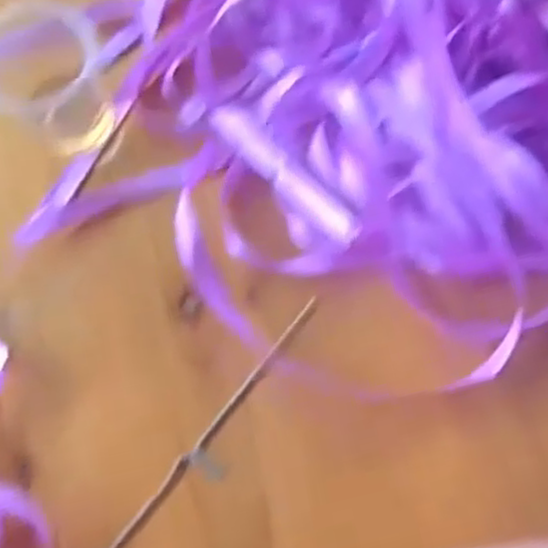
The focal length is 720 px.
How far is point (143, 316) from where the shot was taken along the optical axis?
0.305 metres

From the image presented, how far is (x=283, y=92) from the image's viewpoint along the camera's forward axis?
31.2 cm

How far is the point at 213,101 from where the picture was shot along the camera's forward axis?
0.325m

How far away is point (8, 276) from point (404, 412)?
6.66 inches

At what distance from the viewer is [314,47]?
0.314 metres

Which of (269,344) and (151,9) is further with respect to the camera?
(151,9)

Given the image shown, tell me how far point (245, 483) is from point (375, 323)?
78 millimetres

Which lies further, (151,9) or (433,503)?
(151,9)

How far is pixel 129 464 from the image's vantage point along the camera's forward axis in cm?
28.4

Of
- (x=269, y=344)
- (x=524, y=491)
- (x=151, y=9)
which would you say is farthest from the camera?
(x=151, y=9)

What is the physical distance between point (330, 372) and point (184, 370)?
5.8cm

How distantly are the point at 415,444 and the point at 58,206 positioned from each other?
0.180m

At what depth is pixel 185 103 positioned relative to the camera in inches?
12.75

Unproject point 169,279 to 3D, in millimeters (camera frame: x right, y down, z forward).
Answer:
(-43, 2, 309)

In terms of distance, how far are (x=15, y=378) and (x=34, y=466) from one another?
35mm

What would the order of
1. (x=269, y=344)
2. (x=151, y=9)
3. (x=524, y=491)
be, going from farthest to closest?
(x=151, y=9) > (x=269, y=344) > (x=524, y=491)

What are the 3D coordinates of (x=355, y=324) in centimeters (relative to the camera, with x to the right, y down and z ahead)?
(3.3, 2.0, 29.3)

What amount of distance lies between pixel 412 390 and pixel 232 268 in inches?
3.48

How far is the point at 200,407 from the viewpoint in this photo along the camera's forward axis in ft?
0.949

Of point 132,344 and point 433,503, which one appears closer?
point 433,503

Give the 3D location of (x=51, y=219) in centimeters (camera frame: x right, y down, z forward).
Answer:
(-9.4, -2.4, 32.0)

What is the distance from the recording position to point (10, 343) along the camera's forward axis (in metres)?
0.302

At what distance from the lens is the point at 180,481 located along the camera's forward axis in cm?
28.3
